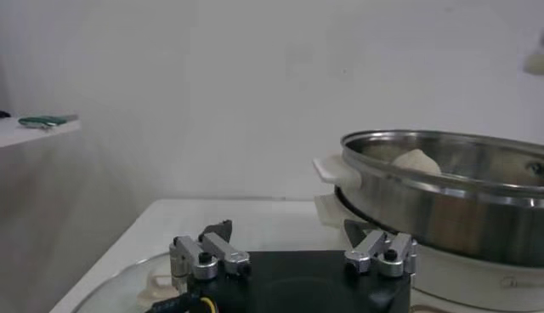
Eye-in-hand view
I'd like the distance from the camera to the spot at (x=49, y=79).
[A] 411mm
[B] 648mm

B

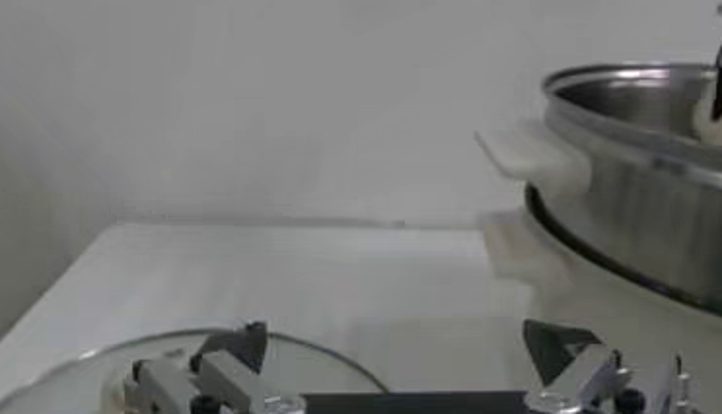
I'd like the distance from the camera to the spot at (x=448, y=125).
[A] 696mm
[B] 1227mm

A

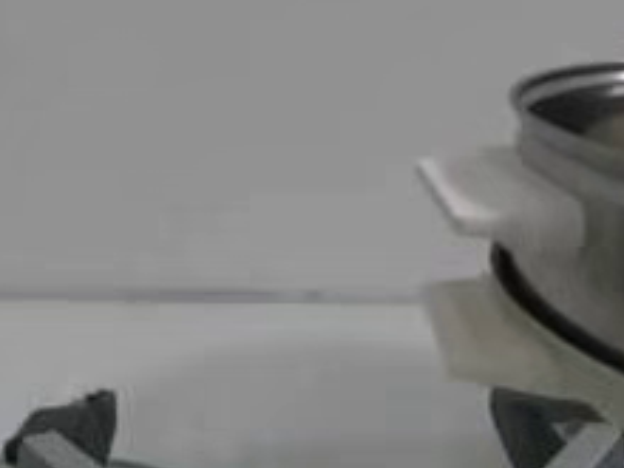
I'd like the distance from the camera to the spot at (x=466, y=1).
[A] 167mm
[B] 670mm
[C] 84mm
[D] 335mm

B

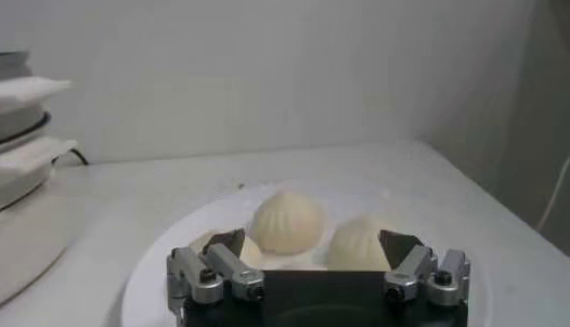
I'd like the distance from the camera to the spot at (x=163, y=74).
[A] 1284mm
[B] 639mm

B

